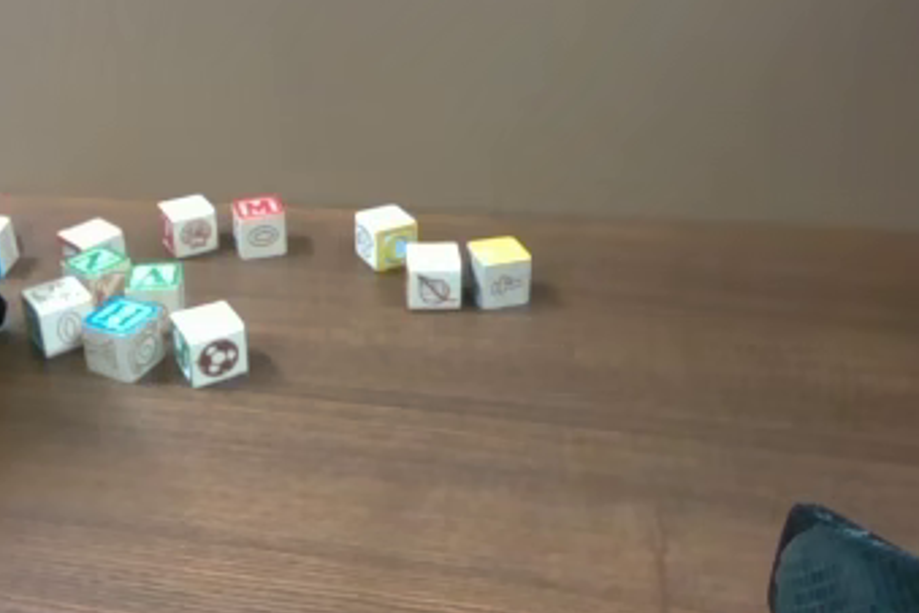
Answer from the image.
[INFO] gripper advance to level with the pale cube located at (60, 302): 34 cm
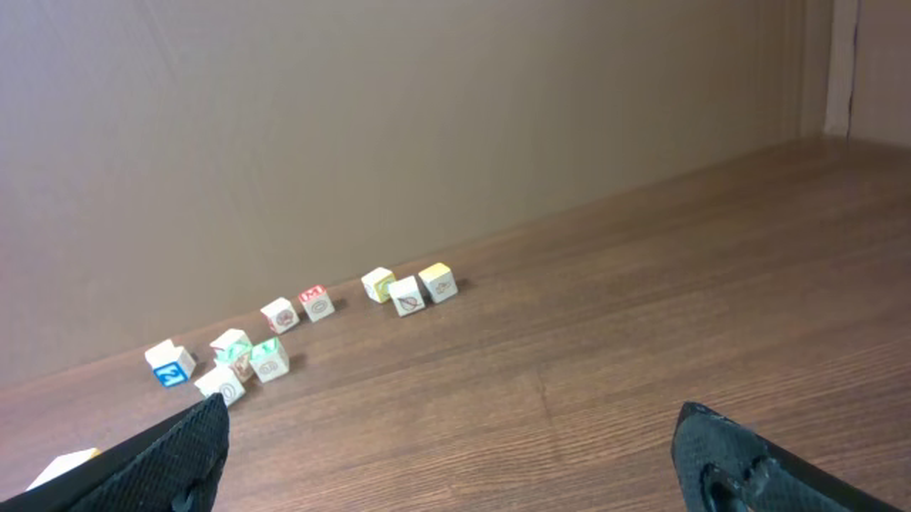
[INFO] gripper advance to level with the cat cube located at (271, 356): 31 cm
